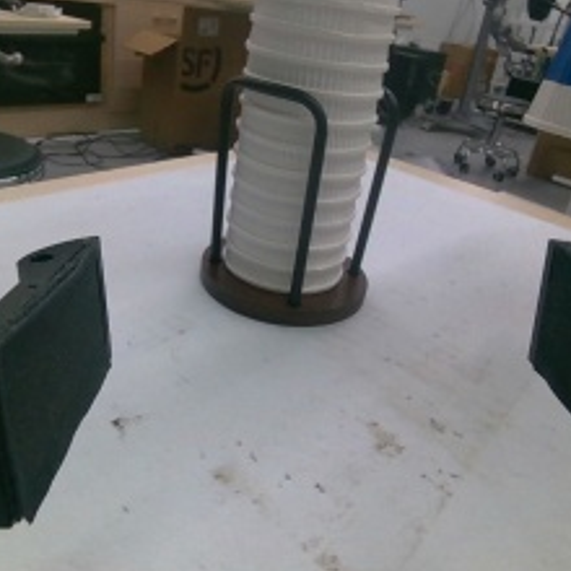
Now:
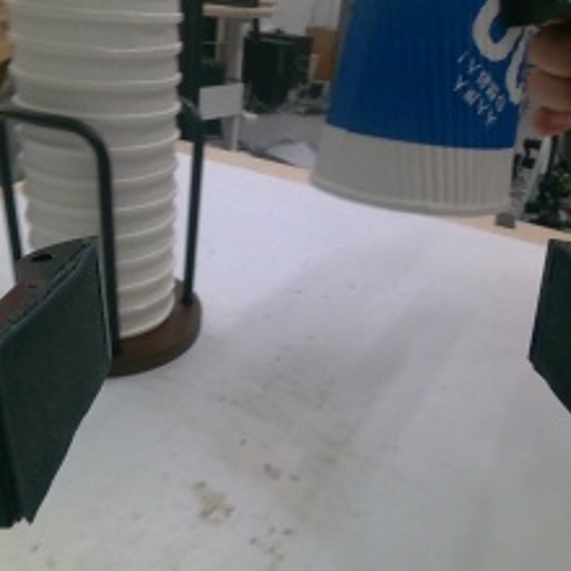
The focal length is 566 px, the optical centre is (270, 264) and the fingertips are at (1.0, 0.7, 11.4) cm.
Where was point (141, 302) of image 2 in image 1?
[322, 263]
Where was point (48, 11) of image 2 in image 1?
out of view
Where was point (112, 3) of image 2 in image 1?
out of view
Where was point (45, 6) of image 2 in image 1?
out of view
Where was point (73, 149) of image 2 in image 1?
[294, 117]
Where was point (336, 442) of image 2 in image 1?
[495, 413]
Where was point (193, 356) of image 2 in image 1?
[358, 321]
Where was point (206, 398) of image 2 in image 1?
[373, 356]
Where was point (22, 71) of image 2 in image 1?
[257, 46]
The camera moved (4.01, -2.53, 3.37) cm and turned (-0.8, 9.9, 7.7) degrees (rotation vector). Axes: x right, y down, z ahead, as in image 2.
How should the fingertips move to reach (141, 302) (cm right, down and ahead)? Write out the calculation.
In image 1: (322, 263)
Lens distortion: small
Without the rotation = (322, 263) rotated by (0.8, -9.9, -7.7) degrees = (223, 255)
Disparity in x = 223 − 141 = 82 px
Pixels from centre = 223 − 270 = -47 px
Depth = (focal length × move right − pixels from centre × move ahead) / disparity = (566 × 4.01 − (-47) × 3.37) / 82 = (2269.66 − (-158.39)) / 82 = 2428.05 / 82 = 29.6 cm
Right of the camera = (x − centre x) × depth / focal length = (141 − 270) × 29.6 / 566 = -6.7 cm
Down from the camera = (y − centre y) × depth / focal length = (302 − 264) × 29.6 / 566 = 2.0 cm
Offset = (right, down, depth) − fingertips = (-6.7, 2.0, 29.6) − (1.0, 0.7, 11.4) = (-7.7, 1.3, 18.2) cm
Is that point where the fingertips would close? no
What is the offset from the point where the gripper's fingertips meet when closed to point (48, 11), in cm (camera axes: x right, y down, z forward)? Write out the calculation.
In image 1: out of view, so can't triangulate
Estimated depth ≈ 22.8 cm
Right of the camera ≈ -9.1 cm
Down from the camera ≈ -10.3 cm
Offset = (right, down, depth) − fingertips = (-9.1, -10.3, 22.8) − (1.0, 0.7, 11.4) = (-10.1, -11.0, 11.4) cm
Is that point where the fingertips would close? no
